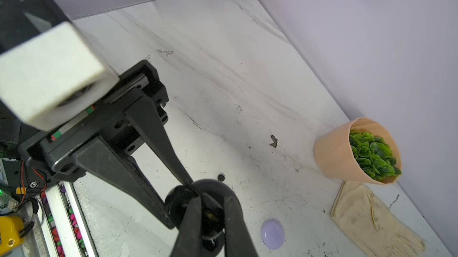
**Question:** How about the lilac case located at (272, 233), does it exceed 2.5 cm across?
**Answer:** Yes

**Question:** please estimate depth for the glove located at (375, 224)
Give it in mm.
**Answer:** 456 mm

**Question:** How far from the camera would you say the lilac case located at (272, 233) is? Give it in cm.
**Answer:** 38.4 cm

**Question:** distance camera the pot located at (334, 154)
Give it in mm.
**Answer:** 423 mm

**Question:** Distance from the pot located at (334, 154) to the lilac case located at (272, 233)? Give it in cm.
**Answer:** 21.8 cm

